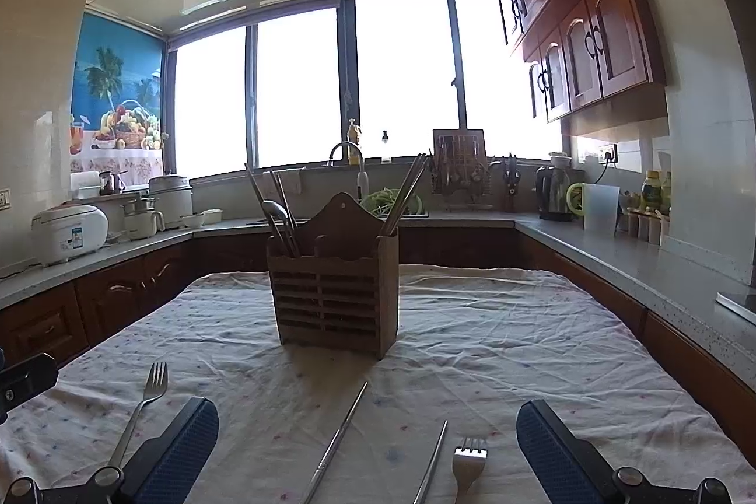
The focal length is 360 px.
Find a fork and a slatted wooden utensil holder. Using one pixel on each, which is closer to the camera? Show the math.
Fork: pixel (469, 460), depth ≈ 21.8 cm
Slatted wooden utensil holder: pixel (336, 297), depth ≈ 40.3 cm
Comparison: 21.8 < 40.3
Closer to the camera: fork
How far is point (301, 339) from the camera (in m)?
0.441
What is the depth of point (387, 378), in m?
0.359
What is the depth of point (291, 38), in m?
1.856
